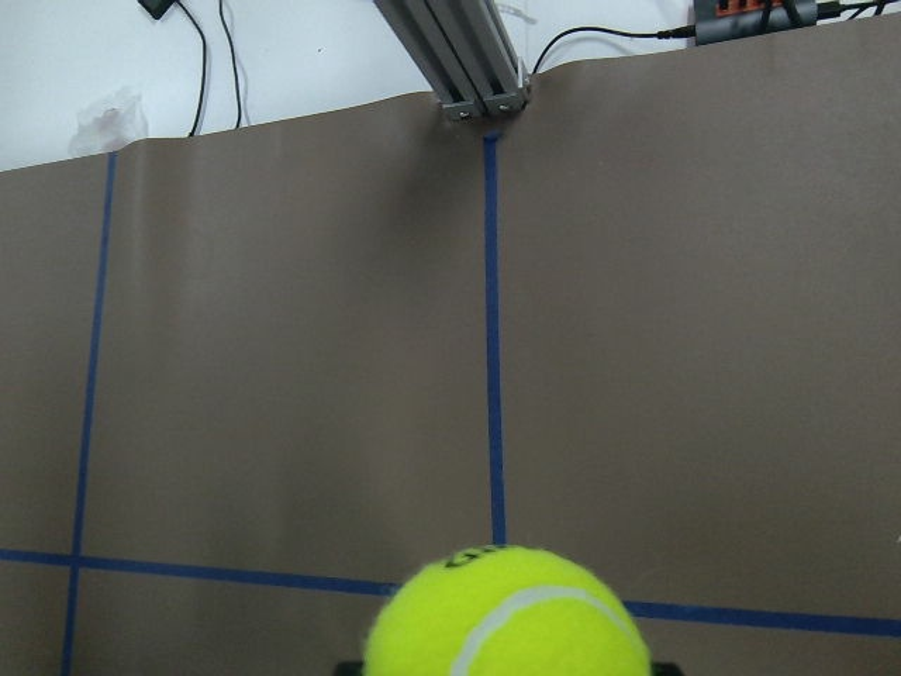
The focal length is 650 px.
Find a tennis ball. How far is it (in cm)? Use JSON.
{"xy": [486, 611], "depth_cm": 12.8}
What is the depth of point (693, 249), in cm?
45.6
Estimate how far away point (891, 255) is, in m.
0.41
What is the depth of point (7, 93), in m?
0.78
